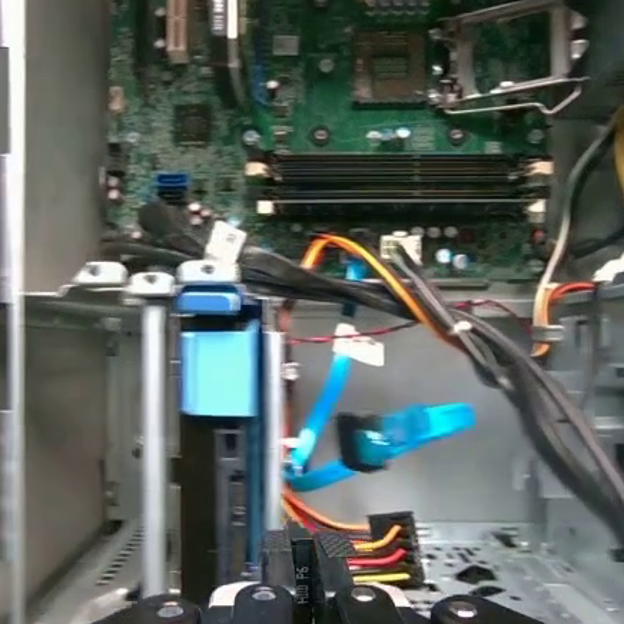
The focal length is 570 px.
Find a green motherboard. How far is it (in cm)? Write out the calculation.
Pixel: (295, 140)
Edge pixels: (109, 135), (547, 135)
Span in pixels = 547 - 109 = 438 px
Real span: about 24.2 cm
Depth = focal length * real span / span in pixels = 570 * 24.2 / 438 = 31.5 cm
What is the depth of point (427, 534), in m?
0.323
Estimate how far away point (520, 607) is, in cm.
24.3
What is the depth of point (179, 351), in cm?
18.0
